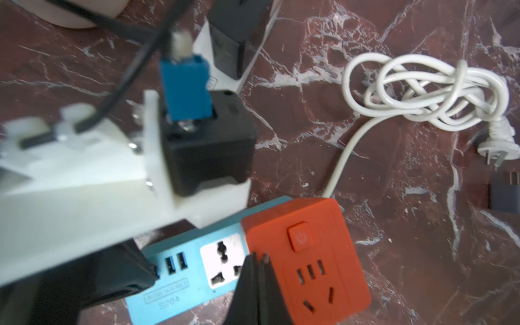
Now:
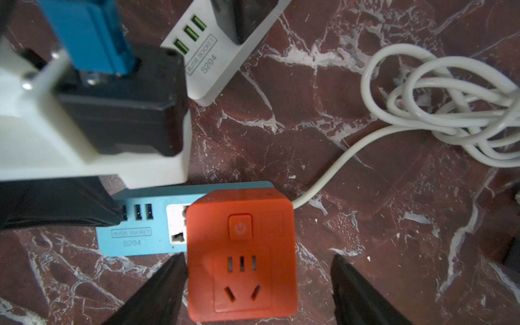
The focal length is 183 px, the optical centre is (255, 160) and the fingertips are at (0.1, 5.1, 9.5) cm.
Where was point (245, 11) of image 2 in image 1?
[246, 51]
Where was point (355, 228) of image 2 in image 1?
[370, 215]
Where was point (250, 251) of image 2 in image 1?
[315, 256]
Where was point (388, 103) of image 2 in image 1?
[365, 101]
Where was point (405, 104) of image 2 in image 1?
[380, 97]
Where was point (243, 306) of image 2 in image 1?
[323, 313]
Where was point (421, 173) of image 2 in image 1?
[406, 151]
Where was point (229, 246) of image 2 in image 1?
[295, 259]
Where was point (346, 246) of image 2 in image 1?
[368, 235]
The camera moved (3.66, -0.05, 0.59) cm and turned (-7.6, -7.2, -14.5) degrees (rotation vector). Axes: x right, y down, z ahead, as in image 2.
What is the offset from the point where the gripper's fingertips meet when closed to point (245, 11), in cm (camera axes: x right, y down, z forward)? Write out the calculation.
In image 1: (246, 51)
Lens distortion: small
Corrected for the turn = (246, 51) rotated by (7.6, 7.2, 14.5) degrees = (303, 18)
Disparity in x = 303 - 245 = 58 px
Pixels from centre = 303 - 255 = 48 px
Depth = (focal length * move right - pixels from centre * move ahead) / disparity = (183 * 3.66 - 48 * 0.59) / 58 = (669.78 - 28.32) / 58 = 641.46 / 58 = 11.1 cm
Right of the camera ~ -0.6 cm
Down from the camera ~ -8.4 cm
Offset = (right, down, depth) - fingertips = (-0.6, -8.4, 11.1) - (0.1, 5.1, 9.5) = (-0.7, -13.5, 1.6) cm
Between the fingers? no
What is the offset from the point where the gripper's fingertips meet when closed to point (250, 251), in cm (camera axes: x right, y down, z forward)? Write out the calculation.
In image 1: (315, 256)
Lens distortion: small
Corrected for the turn = (315, 256) rotated by (7.6, 7.2, 14.5) degrees = (314, 244)
Disparity in x = 314 - 250 = 64 px
Pixels from centre = 314 - 255 = 59 px
Depth = (focal length * move right - pixels from centre * move ahead) / disparity = (183 * 3.66 - 59 * 0.59) / 64 = (669.78 - 34.81) / 64 = 634.97 / 64 = 9.9 cm
Right of the camera ~ -0.2 cm
Down from the camera ~ 4.6 cm
Offset = (right, down, depth) - fingertips = (-0.2, 4.6, 9.9) - (0.1, 5.1, 9.5) = (-0.3, -0.5, 0.4) cm
Between the fingers? maybe
